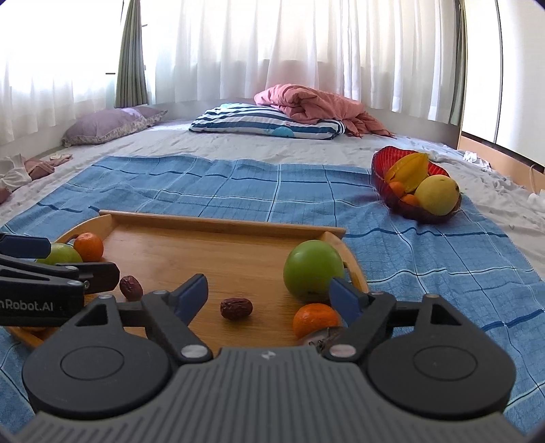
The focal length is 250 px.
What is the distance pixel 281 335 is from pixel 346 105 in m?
1.268

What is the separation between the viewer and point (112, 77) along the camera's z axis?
1.342m

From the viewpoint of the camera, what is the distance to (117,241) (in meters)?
0.314

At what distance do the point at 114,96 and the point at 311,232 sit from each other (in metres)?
1.752

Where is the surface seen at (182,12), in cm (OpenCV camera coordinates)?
(-59.1, -140.3, 123.9)

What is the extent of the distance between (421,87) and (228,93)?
131.6 centimetres

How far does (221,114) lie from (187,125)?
0.342 m

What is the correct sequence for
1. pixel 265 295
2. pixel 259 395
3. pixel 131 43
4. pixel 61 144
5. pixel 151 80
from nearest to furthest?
pixel 259 395, pixel 265 295, pixel 61 144, pixel 131 43, pixel 151 80

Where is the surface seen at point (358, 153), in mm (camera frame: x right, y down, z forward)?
(331, -237, 878)

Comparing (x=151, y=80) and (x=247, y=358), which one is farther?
(x=151, y=80)

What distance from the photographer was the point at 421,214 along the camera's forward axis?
40.6 cm

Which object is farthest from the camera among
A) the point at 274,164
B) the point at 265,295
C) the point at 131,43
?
the point at 131,43

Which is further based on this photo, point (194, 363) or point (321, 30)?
point (321, 30)

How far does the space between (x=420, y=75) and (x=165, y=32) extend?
1784 millimetres

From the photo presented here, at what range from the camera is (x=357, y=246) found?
13.27 inches

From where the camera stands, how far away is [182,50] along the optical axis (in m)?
1.393

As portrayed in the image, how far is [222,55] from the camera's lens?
140.9 cm

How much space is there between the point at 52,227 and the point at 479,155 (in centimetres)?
182.2

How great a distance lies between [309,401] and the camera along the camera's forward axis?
40 mm

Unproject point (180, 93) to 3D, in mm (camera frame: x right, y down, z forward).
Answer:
(-613, -858, 1548)

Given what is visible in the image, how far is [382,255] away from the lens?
12.40 inches

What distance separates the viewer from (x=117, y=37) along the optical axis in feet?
4.324

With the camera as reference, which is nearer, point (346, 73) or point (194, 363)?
point (194, 363)
